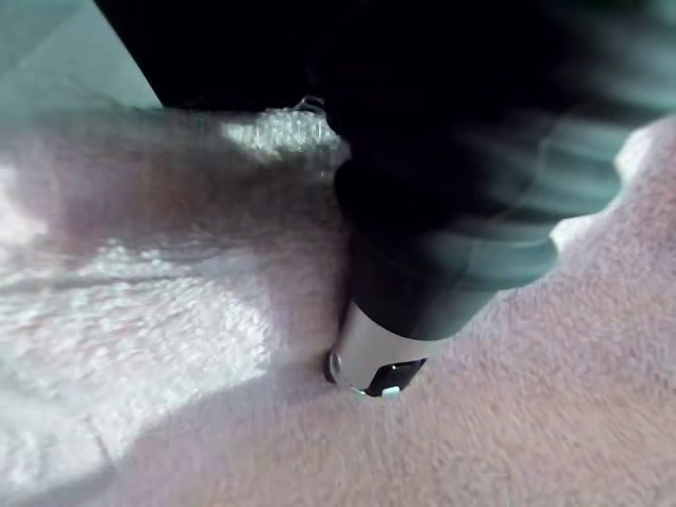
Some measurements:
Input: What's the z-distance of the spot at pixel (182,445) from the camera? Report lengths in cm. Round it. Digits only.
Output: 11
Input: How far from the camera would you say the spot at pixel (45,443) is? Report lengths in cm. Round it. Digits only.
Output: 11
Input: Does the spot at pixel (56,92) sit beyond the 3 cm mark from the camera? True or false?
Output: True
